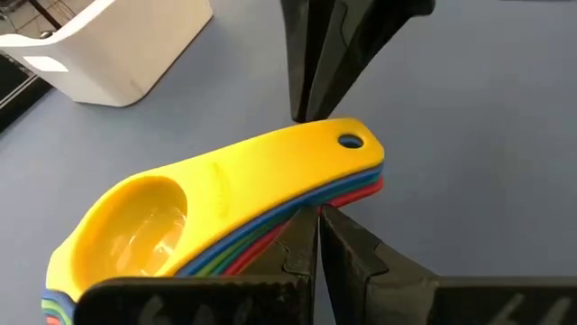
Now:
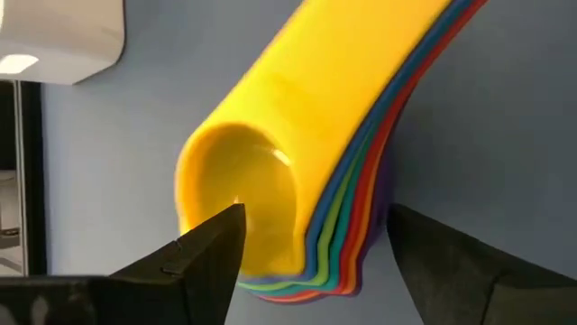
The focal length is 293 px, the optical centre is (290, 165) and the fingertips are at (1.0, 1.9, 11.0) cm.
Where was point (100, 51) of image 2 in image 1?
[116, 93]
